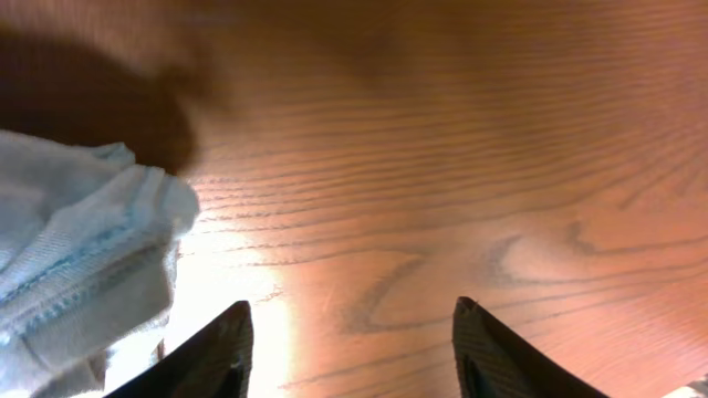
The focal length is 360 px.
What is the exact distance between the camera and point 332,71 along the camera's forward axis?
160 millimetres

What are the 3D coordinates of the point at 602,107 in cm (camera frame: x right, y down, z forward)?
(16.5, -5.9, 23.3)

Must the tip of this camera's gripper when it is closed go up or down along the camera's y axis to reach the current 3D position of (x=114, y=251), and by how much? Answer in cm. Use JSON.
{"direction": "up", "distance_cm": 1.8}

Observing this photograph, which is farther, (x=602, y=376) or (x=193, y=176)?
(x=602, y=376)

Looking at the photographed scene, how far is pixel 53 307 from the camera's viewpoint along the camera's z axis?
0.103m

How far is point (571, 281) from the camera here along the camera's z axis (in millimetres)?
279

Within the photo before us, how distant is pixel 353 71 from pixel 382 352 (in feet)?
0.547

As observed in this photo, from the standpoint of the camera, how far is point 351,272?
0.648 ft

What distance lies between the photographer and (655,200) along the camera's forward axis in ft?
0.947

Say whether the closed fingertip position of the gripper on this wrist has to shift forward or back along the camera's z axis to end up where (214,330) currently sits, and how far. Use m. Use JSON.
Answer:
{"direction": "back", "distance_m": 0.019}

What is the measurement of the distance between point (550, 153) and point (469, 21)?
10.3cm

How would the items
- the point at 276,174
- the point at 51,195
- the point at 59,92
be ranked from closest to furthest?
the point at 51,195
the point at 59,92
the point at 276,174

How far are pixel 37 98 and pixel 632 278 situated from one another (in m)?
0.417

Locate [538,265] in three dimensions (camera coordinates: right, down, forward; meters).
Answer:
(0.135, 0.049, 0.257)

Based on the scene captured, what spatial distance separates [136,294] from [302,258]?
0.268 feet

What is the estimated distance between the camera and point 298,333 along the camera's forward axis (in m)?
0.196

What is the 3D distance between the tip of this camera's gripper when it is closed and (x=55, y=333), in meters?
0.086

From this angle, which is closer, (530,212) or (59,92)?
(59,92)

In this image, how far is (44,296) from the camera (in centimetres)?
10.2

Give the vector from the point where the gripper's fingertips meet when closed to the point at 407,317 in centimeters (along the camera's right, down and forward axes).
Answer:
(3.6, 4.0, 12.9)

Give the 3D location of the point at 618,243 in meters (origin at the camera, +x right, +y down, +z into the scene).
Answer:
(0.217, 0.037, 0.287)

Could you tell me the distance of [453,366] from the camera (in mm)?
255

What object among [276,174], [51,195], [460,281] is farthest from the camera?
[460,281]

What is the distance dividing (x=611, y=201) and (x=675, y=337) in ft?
0.800

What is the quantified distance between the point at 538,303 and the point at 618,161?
119 mm

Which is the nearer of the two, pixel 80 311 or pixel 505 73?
pixel 80 311

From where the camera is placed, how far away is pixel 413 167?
192mm
